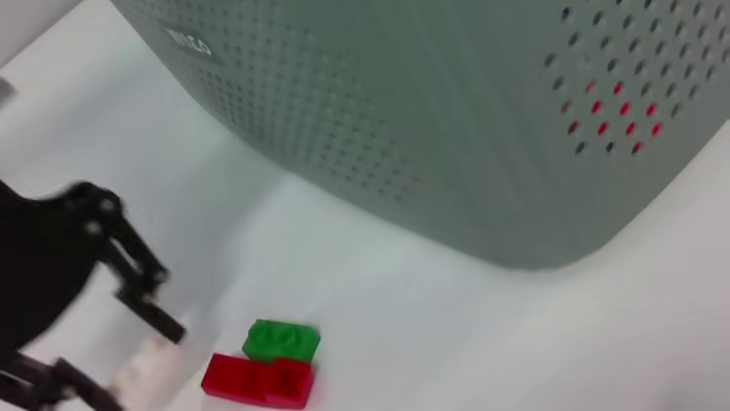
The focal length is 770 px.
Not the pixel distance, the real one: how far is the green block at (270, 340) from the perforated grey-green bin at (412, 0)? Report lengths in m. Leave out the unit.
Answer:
0.188
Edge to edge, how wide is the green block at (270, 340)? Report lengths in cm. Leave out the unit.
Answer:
1.4
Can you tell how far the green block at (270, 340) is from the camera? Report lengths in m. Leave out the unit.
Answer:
0.336
